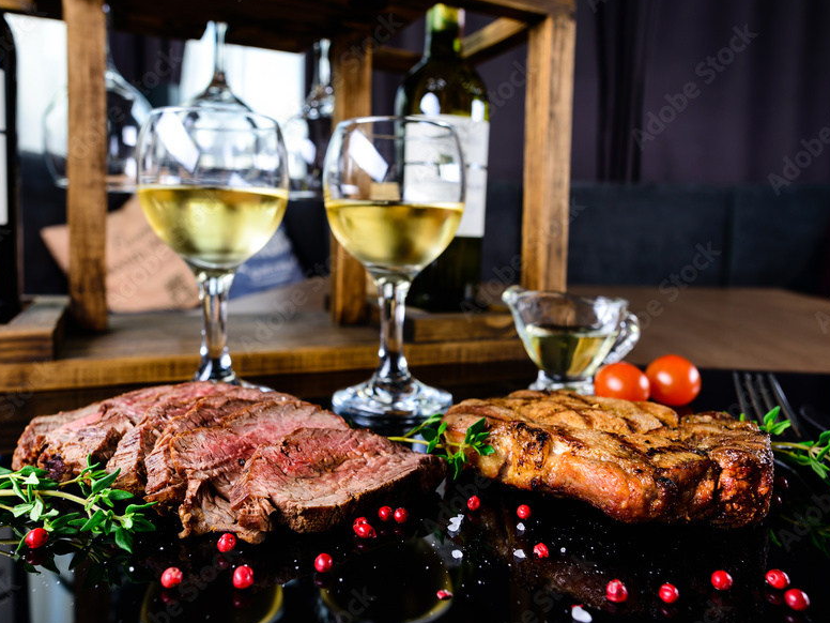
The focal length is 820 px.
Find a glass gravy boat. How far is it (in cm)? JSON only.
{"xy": [571, 335], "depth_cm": 51.1}
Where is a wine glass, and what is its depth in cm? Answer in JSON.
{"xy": [394, 238], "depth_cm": 46.6}
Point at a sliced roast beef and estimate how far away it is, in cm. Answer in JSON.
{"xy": [328, 479], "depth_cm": 32.8}
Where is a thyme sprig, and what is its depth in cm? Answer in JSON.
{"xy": [39, 505], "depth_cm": 30.2}
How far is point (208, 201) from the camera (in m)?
0.45
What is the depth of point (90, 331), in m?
0.55
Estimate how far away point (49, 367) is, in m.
0.47
